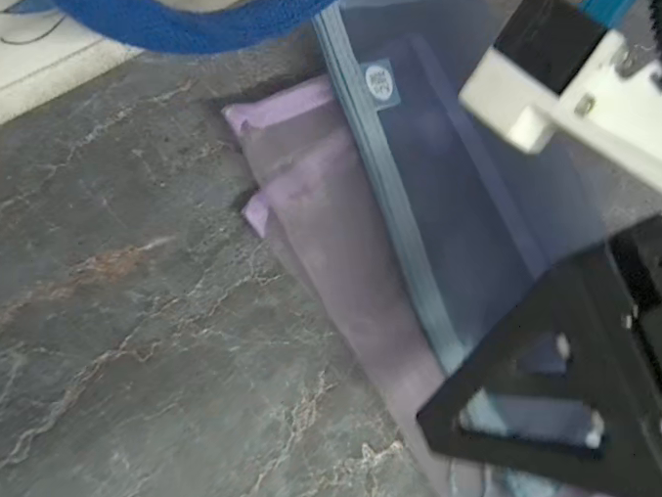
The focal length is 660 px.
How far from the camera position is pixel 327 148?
300mm

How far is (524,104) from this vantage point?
0.224 metres

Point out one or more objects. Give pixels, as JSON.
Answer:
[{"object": "blue mesh pencil pouch", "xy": [461, 192]}, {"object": "purple mesh pouch", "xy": [307, 213]}]

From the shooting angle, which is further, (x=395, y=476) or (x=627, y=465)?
(x=395, y=476)

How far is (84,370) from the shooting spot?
9.29 inches

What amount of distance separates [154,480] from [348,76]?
0.186 m

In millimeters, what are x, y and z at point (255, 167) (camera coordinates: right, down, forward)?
(-33, -33, 284)

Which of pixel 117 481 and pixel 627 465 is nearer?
pixel 627 465

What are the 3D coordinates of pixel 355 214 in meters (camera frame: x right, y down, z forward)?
(0.011, -0.015, 0.295)

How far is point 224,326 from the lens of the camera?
25.9cm

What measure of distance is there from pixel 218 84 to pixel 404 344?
5.29 inches

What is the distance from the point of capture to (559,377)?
0.196 m

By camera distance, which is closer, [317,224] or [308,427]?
[308,427]

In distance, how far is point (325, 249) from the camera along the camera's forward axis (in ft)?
0.933

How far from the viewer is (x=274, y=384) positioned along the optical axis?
26.0cm

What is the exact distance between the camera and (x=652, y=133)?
0.690ft

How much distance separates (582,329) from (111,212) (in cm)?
17.4
